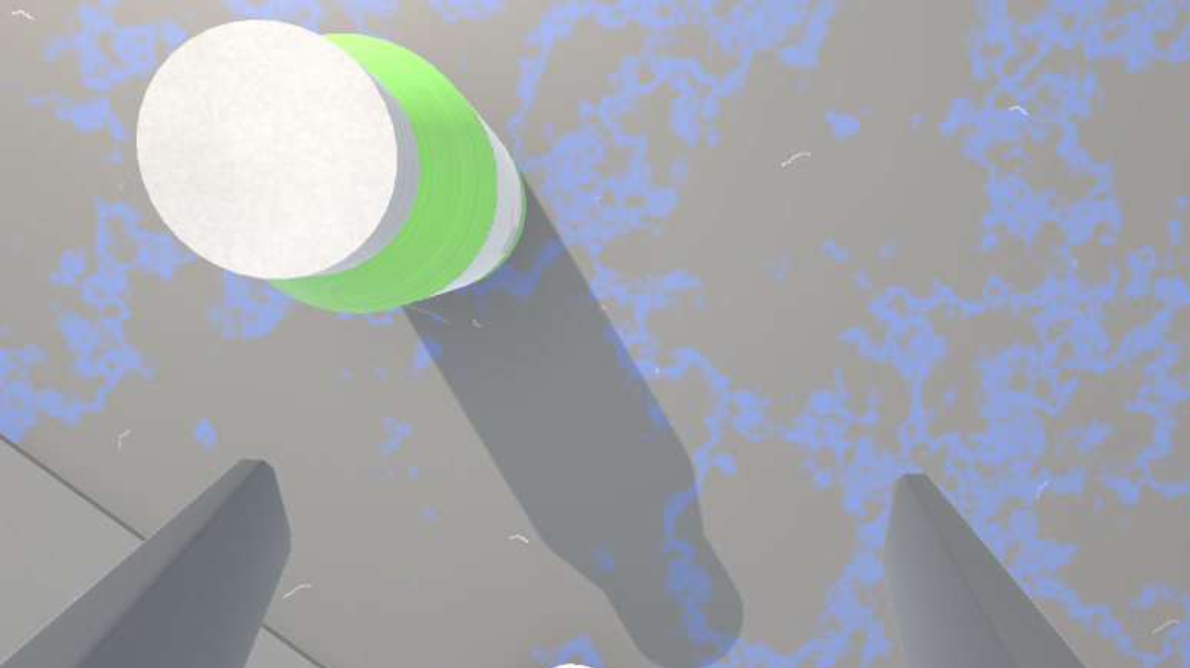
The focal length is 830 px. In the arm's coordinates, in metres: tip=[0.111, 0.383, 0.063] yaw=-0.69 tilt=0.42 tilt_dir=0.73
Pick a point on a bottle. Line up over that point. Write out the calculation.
Bottle: pixel (326, 166)
Spot straight below the gripper: (587, 382)
Gap right in the picture ≈ -0.032 m
Gap up in the picture ≈ 0.045 m
Picture right, in the arm's axes = (cos(yaw), sin(yaw)) = (cos(-0.69), sin(-0.69)) = (0.771, -0.637)
Picture up, in the arm's axes = (-sin(yaw), cos(yaw)) = (0.637, 0.771)
Move = gap right · picture right + gap up · picture up = -0.032 · (0.771, -0.637) + 0.045 · (0.637, 0.771) = (0.004, 0.055) m
Target = tip + move = (0.111, 0.383) + (0.004, 0.055) = (0.115, 0.438) m
Distance to move = √(0.004² + 0.055²) = 0.055 m
Lined up before the move (within 0.02 m)? 0.055 ≥ 0.02, so no
